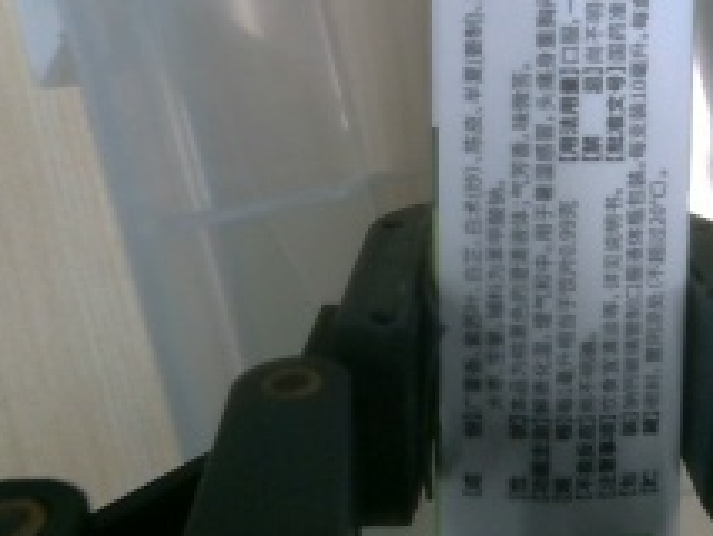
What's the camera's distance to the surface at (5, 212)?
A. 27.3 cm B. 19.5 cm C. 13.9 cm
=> B
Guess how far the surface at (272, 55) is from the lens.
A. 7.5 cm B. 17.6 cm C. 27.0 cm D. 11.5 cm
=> B
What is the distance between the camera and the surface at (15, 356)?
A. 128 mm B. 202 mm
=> B
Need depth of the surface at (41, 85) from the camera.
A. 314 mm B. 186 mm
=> B
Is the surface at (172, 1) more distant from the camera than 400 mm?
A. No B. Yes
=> A
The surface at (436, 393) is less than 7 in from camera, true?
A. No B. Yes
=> B
